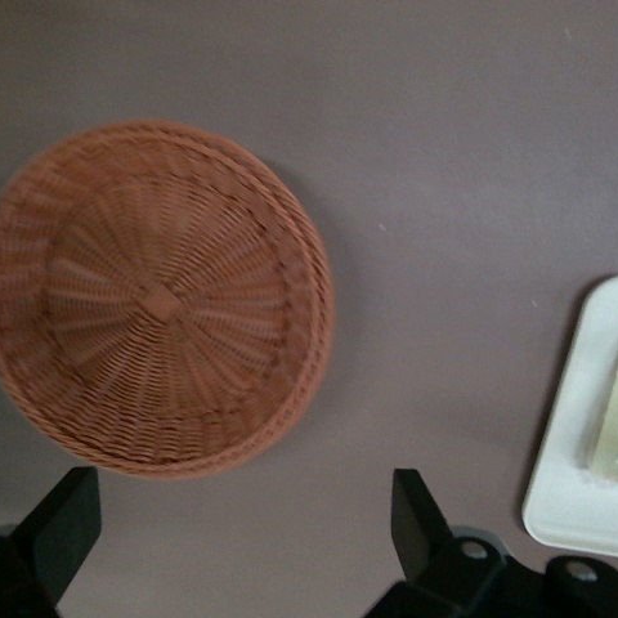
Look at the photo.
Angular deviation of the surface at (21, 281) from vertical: 39°
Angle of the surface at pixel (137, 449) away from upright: 41°
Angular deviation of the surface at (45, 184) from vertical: 44°
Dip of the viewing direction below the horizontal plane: 79°
